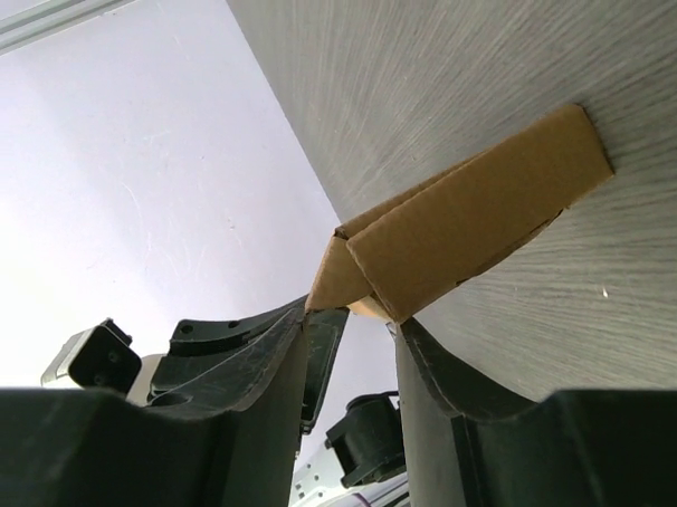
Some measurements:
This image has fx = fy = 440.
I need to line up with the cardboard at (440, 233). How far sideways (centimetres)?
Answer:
Right by 2.4 centimetres
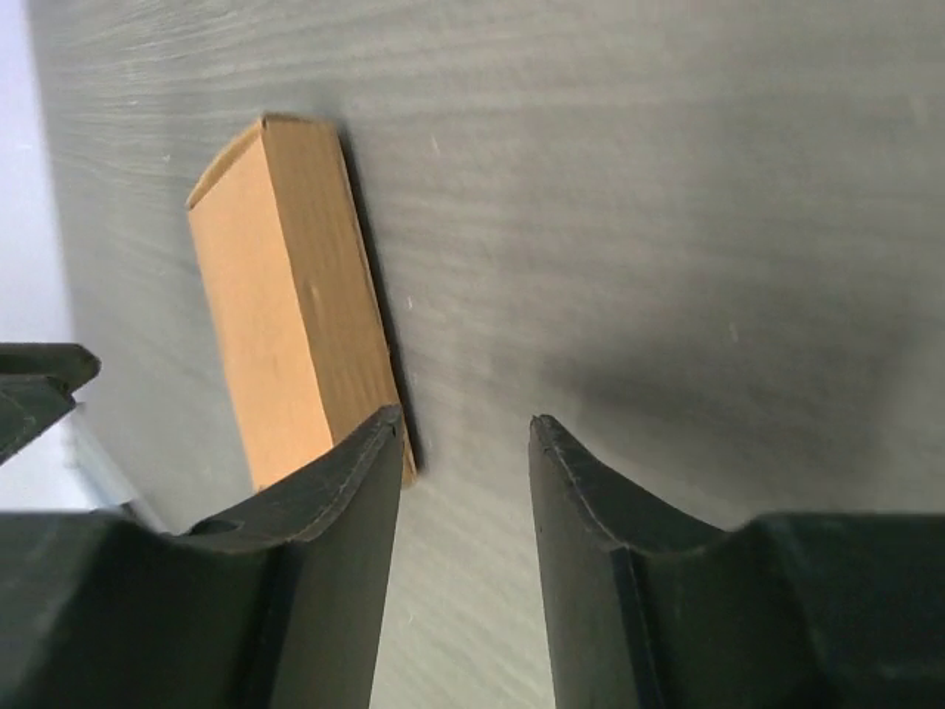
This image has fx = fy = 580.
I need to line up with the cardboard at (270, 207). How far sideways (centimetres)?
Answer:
Left by 6.4 centimetres
